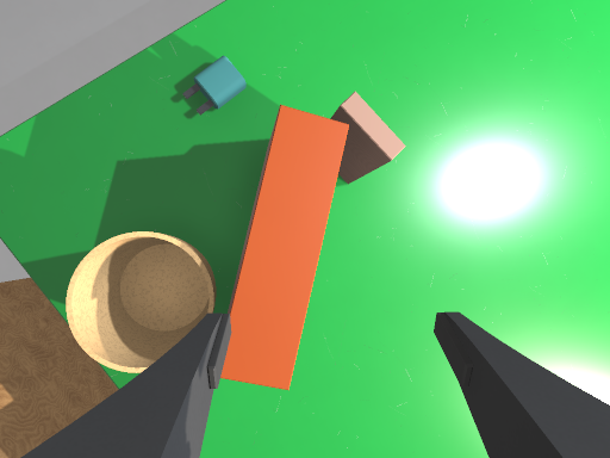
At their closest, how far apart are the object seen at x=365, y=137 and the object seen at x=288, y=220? ~0.7 cm
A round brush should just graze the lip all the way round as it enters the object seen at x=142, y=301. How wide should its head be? ~10.6 cm
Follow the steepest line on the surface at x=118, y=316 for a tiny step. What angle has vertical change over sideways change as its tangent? ~84°
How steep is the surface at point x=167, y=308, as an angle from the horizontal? ~0°
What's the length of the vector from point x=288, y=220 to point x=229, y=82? ~19.8 cm
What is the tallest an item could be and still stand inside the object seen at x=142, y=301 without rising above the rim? ~10.7 cm
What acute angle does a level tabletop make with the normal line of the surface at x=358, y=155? ~0°
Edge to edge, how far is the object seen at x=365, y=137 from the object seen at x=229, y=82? ~9.6 cm
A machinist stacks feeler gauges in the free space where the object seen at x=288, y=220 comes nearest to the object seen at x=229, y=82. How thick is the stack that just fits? ~6.4 cm
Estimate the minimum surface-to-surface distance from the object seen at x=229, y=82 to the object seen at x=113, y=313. ~13.7 cm
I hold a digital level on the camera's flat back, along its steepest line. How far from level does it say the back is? ~10°
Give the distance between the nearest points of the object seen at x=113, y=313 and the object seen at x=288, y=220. ~1.3 cm
